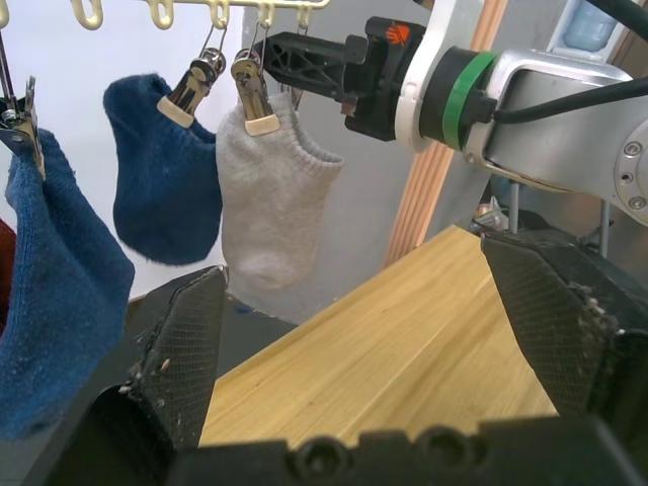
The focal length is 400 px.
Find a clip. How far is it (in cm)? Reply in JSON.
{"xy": [261, 122], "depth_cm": 20.4}
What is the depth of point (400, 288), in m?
0.430
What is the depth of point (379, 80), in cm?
19.3
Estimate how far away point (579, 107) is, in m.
0.158
